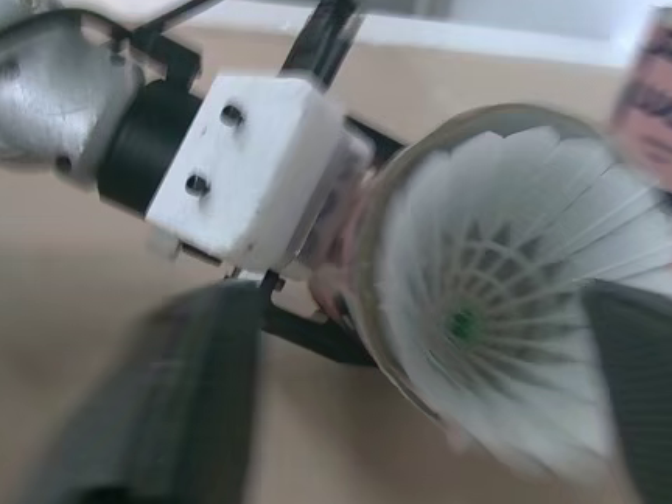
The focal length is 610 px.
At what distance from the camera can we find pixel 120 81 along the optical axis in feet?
0.65

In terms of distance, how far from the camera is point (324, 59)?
0.20 metres

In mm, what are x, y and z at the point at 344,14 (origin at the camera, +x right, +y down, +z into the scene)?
(3, -81, 209)

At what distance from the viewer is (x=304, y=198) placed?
0.17m

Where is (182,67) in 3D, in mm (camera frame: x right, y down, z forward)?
(-52, -62, 208)

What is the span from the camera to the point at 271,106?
0.16 meters

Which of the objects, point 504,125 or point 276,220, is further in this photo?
point 276,220

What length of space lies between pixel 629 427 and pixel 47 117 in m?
0.18

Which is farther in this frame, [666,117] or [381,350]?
[666,117]

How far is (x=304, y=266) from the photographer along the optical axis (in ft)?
0.60

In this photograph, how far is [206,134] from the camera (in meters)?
0.17

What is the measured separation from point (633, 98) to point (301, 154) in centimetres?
13.9

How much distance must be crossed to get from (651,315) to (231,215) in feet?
0.35

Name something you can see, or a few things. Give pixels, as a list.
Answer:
- shuttlecock [515,283]

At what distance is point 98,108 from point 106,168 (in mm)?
19

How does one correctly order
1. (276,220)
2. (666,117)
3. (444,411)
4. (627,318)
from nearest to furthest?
(627,318), (444,411), (276,220), (666,117)

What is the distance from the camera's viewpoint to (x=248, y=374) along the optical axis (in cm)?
8.7

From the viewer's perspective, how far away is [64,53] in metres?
0.19
